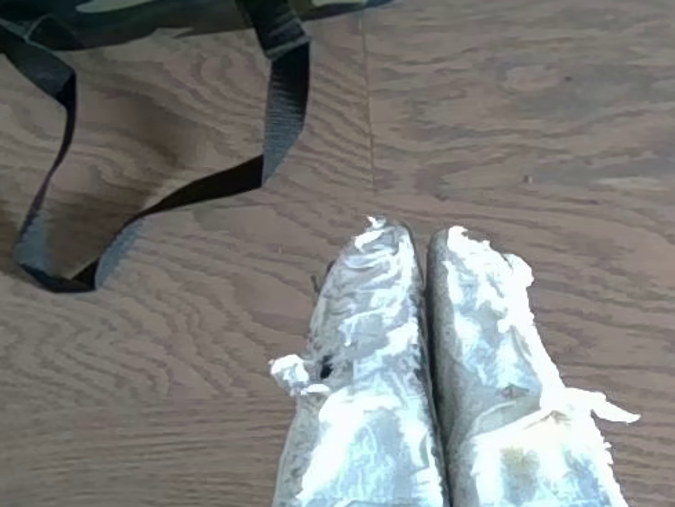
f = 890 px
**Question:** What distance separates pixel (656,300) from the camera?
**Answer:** approximately 571mm

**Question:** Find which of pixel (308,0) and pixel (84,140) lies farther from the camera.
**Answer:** pixel (84,140)

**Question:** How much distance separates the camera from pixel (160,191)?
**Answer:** approximately 607mm

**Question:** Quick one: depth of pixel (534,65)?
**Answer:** approximately 594mm

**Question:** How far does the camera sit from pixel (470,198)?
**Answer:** approximately 589mm

